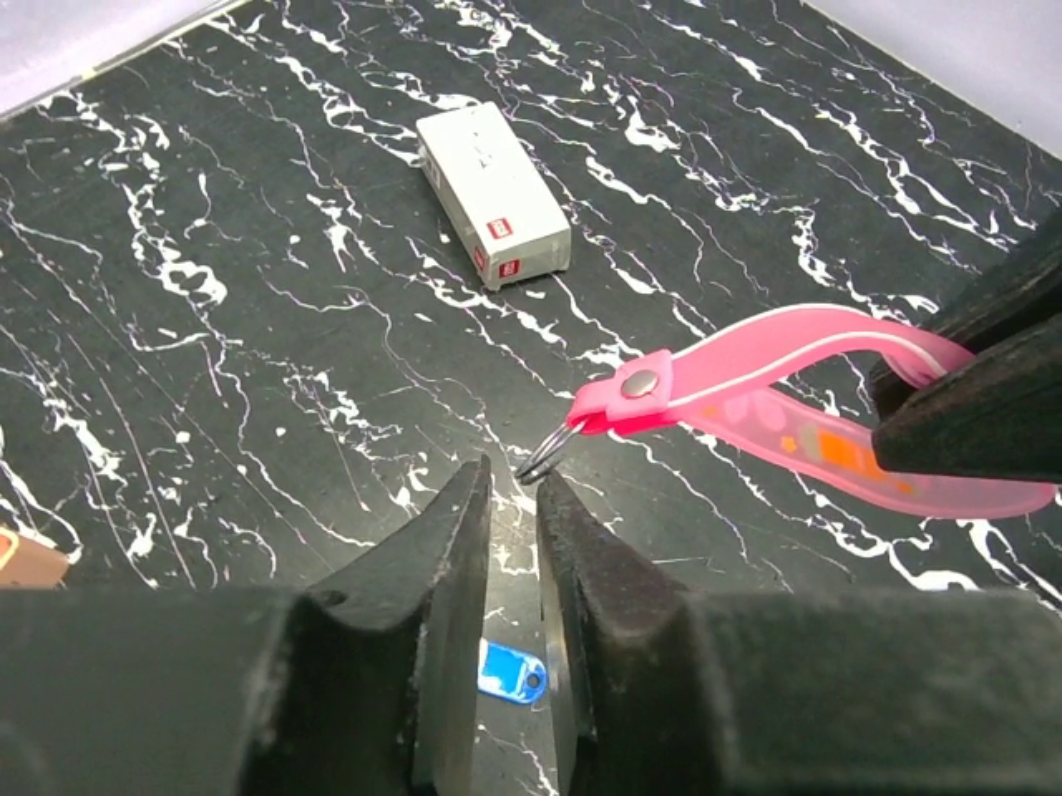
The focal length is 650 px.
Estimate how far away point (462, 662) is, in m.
0.08
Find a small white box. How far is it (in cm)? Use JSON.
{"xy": [506, 216], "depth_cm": 37.3}
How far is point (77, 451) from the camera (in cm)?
32.4
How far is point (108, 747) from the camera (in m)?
0.03
